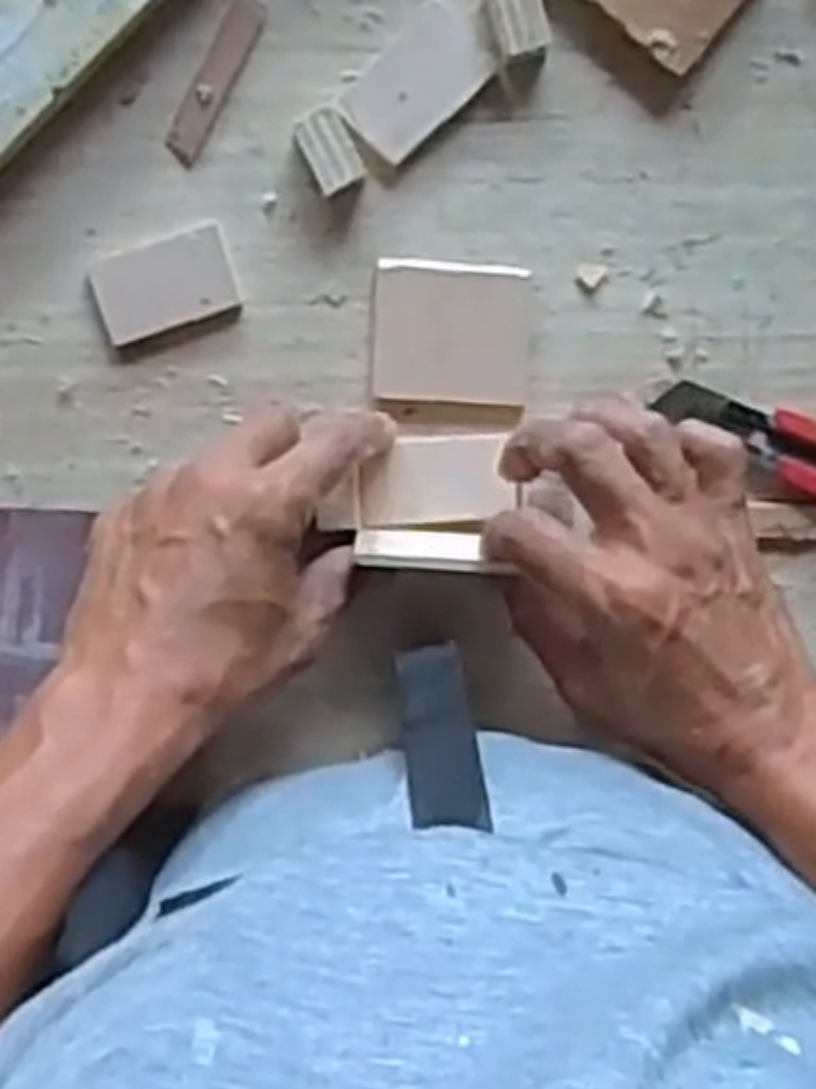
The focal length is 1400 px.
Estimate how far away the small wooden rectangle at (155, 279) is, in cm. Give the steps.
Edge pixels: (95, 310), (232, 263)
Real size ≈ 5.6 cm
Apparent size = √((232 − 95)² + (310 − 263)²) = 145 px
Distance = focal length × real size ÷ apparent size = 1400 × 5.6 ÷ 145 = 54.1 cm
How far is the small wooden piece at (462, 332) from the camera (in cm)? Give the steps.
Edge pixels: (368, 341), (534, 341)
Real size ≈ 6.4 cm
Apparent size = 534 − 368 = 166 px
Distance = focal length × real size ÷ apparent size = 1400 × 6.4 ÷ 166 = 54.0 cm
